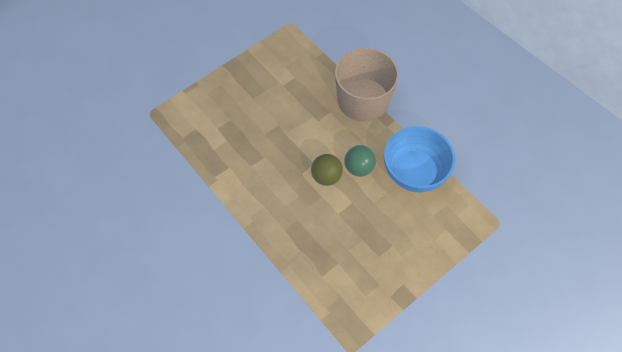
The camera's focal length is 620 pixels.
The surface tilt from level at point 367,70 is 85 deg.
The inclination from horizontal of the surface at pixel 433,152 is 55 deg.
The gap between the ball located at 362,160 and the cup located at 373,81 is 5 cm.
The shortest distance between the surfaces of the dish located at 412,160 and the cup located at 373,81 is 5 cm.
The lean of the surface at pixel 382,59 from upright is 4 deg.
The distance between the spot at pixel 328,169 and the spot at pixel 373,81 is 19 cm.
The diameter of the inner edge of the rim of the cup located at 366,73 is 8 cm.
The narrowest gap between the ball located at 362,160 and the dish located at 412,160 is 1 cm.
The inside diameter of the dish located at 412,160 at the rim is 9 cm.
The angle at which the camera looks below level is 63 deg.
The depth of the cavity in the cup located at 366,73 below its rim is 6 cm.
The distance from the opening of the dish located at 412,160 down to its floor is 4 cm.
